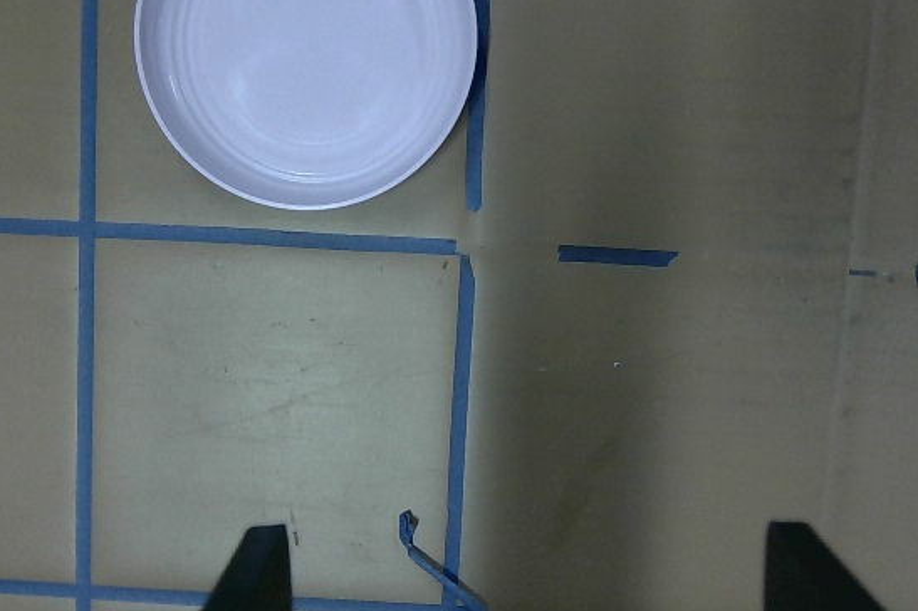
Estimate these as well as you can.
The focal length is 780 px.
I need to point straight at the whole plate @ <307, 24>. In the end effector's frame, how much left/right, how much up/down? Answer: Move 11.1 centimeters left and 16.2 centimeters up.
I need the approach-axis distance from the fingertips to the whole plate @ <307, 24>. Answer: I'd say 32.7 centimeters.
